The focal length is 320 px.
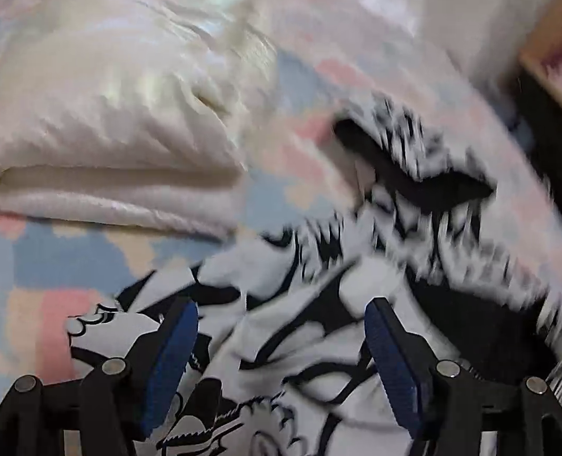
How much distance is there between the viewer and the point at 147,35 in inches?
7.06

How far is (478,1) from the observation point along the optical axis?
0.802 metres

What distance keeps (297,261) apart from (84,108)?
183 millimetres

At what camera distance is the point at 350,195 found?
0.342m

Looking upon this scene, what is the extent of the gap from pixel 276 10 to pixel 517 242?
26.95 inches

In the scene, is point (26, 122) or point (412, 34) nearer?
point (26, 122)

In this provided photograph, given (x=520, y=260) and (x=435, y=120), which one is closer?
(x=520, y=260)

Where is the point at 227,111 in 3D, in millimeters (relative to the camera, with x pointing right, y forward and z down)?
(-38, 215, -82)

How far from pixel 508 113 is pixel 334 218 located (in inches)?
47.96

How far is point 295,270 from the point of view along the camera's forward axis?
242 millimetres

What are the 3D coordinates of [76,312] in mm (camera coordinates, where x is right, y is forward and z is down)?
(-135, 178, 57)

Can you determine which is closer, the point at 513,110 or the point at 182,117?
the point at 182,117

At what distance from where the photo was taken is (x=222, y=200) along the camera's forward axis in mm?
228

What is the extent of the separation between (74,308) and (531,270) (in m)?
0.595

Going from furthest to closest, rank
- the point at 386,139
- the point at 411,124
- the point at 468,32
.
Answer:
the point at 468,32 → the point at 411,124 → the point at 386,139

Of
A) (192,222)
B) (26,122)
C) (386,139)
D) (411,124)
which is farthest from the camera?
(411,124)

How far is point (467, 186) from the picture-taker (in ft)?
1.350

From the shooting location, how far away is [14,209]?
18.3 centimetres

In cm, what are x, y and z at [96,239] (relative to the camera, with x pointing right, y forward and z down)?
(-13.7, 21.3, 1.0)

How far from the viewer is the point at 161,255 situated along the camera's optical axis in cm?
22.7

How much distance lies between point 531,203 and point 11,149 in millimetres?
823

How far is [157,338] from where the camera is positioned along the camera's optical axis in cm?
8.0

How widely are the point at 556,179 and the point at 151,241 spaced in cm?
124.1
